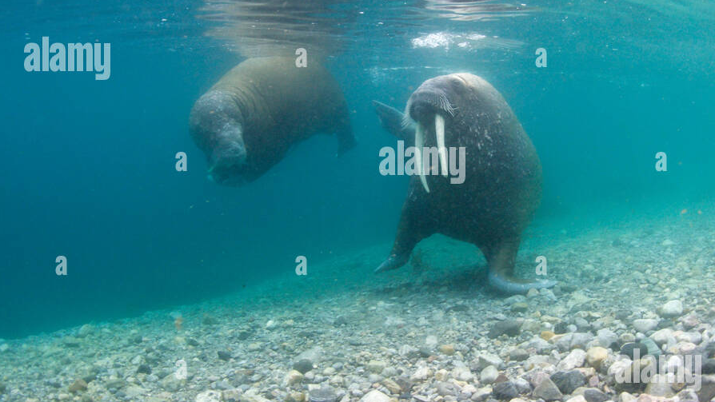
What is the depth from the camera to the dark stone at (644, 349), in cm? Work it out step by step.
Edge pixels: (620, 350), (659, 347)
Physical size parallel to the image plane ≈ 29.9 cm
Size in the image = sqrt((659 - 620)^2 + (350 - 347)^2) = 39 px
Focal length ≈ 590 px
Distance = focal length * physical size / size in the image = 590 * 29.9 / 39 = 452.3 cm
